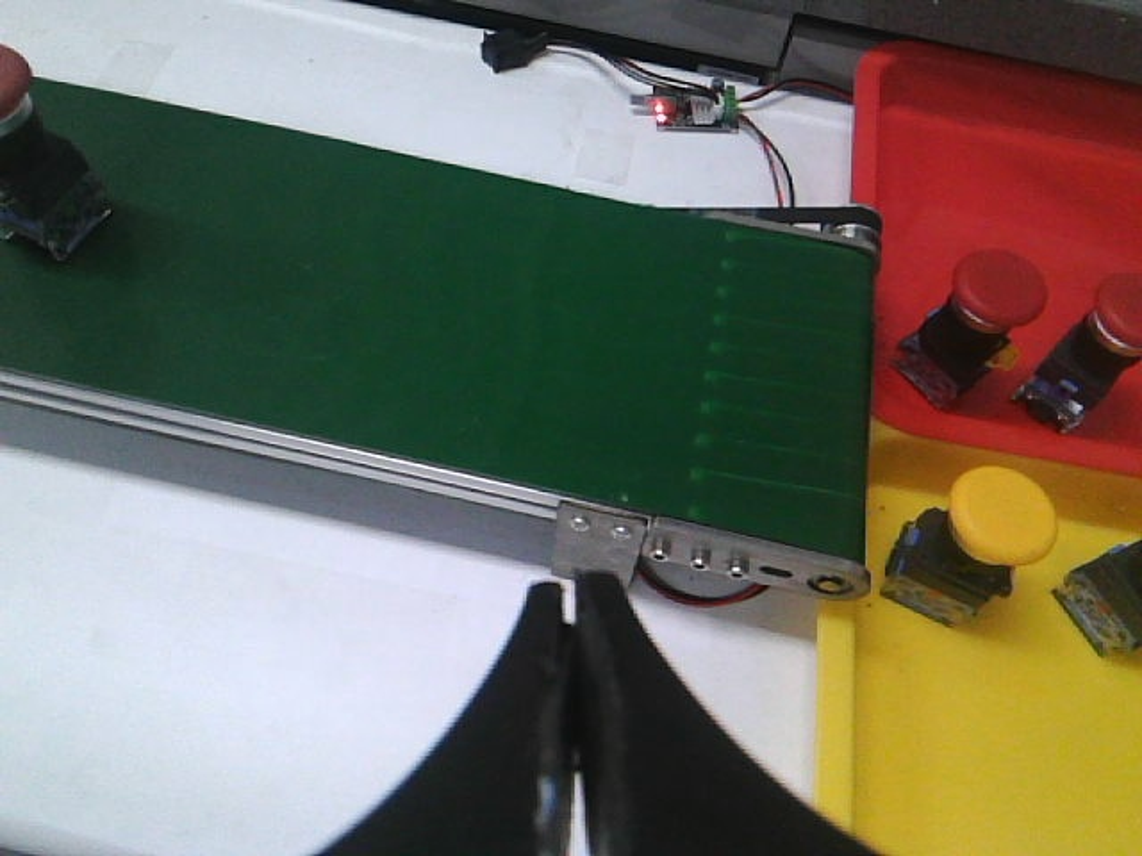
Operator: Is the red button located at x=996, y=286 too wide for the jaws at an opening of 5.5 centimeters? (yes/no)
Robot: No.
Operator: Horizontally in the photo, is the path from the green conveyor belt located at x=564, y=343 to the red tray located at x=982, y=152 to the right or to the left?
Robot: right
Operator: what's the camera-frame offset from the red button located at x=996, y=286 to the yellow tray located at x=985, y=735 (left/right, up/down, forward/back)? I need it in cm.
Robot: 1.2 left, 17.8 down, 1.6 back
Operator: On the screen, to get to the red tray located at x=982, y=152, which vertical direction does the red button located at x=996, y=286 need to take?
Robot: up
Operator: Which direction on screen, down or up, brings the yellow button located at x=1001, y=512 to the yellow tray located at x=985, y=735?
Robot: down
